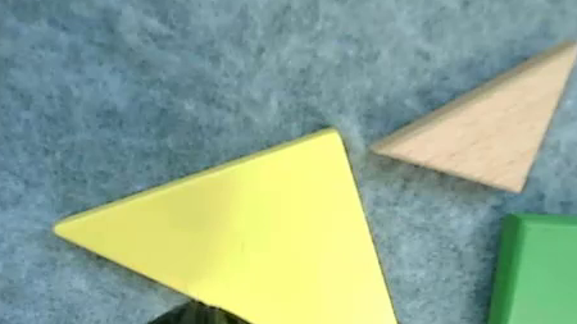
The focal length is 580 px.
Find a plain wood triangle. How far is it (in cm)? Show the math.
Pixel: (480, 128)
Edges: (473, 90), (523, 183)
Apparent size = sqrt((523 - 473)^2 + (183 - 90)^2) = 106 px
Real size: about 2.4 cm
Depth = focal length * real size / apparent size = 580 * 2.4 / 106 = 13.1 cm
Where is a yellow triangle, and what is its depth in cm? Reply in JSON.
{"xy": [262, 240], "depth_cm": 13.1}
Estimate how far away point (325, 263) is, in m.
0.132
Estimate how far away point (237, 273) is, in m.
0.133
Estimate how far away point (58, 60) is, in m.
0.131
